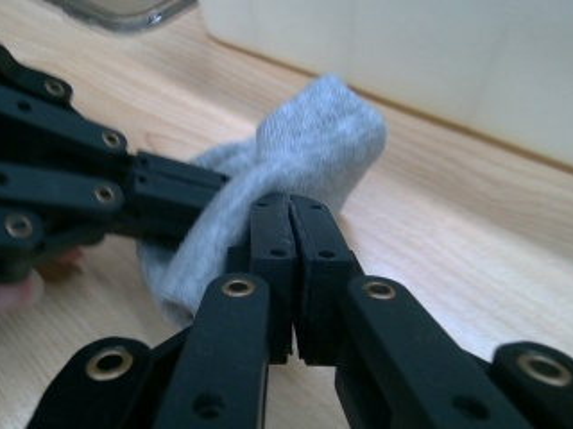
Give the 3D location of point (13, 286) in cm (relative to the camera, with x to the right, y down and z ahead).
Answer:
(-7.2, 1.9, 9.6)

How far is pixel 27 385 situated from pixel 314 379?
3.61 inches

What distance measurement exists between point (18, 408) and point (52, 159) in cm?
7.9

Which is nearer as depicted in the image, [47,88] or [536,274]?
[47,88]

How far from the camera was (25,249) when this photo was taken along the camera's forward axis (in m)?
0.08

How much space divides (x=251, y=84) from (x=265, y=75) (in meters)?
0.01

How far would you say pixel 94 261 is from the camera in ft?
0.47

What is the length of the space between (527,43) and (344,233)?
86 mm

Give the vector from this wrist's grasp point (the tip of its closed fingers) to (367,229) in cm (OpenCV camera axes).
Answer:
(3.1, -0.3, 3.5)

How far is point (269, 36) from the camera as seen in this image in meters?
0.20

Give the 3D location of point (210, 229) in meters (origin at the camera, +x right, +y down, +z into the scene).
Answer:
(-0.018, 0.004, 0.091)

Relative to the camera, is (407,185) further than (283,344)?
Yes

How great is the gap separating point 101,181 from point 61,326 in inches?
2.53

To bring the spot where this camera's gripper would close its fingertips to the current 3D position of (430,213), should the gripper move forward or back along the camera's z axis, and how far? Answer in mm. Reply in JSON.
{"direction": "forward", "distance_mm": 39}

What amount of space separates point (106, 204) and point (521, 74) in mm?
143

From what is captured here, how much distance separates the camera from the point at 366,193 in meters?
0.16

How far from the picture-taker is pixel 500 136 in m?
0.16

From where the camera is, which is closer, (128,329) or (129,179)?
(129,179)

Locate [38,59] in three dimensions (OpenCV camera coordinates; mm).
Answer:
(-159, -99, 234)

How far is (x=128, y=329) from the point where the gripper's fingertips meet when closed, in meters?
0.06

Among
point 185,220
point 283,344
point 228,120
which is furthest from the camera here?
point 228,120

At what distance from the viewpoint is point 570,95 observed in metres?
0.14

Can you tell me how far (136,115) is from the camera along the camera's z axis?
0.643ft

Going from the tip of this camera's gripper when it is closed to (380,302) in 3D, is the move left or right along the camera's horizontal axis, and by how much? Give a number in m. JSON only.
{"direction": "right", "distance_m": 0.017}

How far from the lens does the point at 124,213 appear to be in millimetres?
105

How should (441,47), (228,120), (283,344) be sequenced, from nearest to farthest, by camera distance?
(283,344) → (441,47) → (228,120)

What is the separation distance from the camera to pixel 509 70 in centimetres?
14.3
